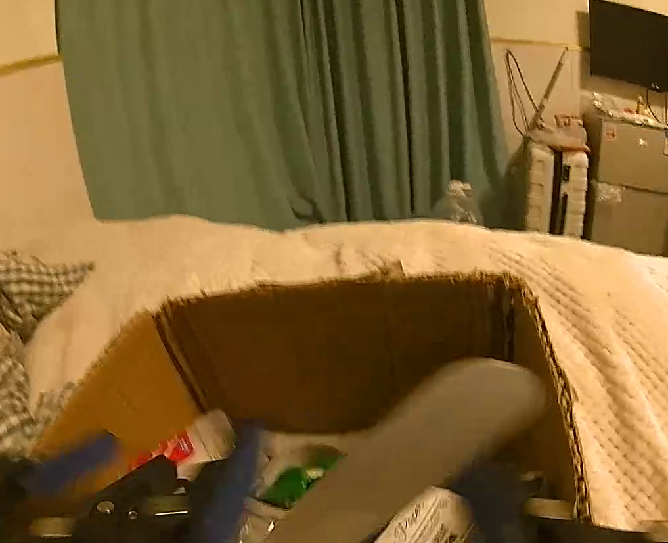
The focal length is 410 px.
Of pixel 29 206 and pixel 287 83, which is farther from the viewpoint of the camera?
pixel 287 83

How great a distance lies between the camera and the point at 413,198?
205.6 cm

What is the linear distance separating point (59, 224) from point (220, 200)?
680 millimetres

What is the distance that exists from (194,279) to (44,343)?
255 mm

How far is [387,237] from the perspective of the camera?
509 millimetres

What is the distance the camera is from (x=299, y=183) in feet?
6.270

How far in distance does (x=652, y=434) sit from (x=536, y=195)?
153.4 cm

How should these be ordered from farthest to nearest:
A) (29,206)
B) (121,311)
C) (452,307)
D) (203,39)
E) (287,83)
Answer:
1. (287,83)
2. (203,39)
3. (29,206)
4. (121,311)
5. (452,307)

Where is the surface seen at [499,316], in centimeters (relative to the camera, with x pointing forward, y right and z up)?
(21.9, 9.5, -2.4)

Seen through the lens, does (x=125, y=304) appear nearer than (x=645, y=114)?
Yes

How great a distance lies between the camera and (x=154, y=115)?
3.482 feet

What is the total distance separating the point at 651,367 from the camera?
0.257 m

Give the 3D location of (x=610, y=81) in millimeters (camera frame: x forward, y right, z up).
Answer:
(1439, 1272, 959)

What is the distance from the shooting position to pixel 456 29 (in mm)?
1633

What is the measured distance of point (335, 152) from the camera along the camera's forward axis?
2.014 m

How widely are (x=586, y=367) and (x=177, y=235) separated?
618mm

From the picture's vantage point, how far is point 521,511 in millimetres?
68

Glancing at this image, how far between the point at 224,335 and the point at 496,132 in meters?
1.882

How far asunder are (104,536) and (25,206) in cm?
91.3

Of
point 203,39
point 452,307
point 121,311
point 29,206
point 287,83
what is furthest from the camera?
point 287,83

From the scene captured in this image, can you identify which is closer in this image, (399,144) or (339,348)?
(339,348)

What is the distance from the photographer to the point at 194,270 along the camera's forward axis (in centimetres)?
48.2

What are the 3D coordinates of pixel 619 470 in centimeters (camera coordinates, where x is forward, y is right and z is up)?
(20.8, 20.2, -13.5)
